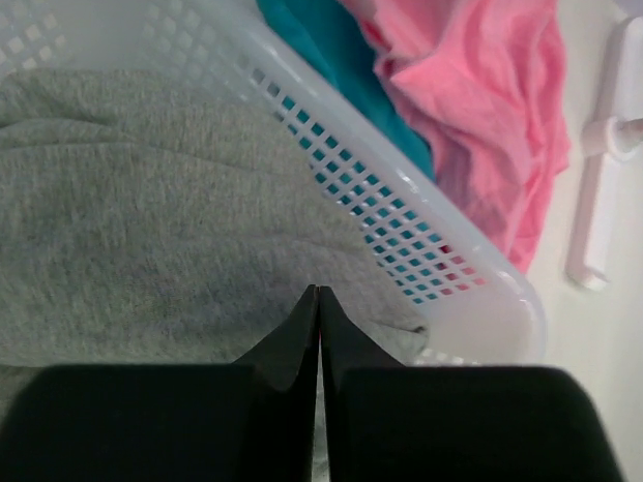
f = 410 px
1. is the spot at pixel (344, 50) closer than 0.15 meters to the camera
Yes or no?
No.
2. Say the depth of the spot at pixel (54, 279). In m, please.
Approx. 0.141 meters.
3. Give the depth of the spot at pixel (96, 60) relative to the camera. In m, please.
Approx. 0.250 meters.
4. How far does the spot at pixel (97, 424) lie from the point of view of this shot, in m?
Approx. 0.032 meters.
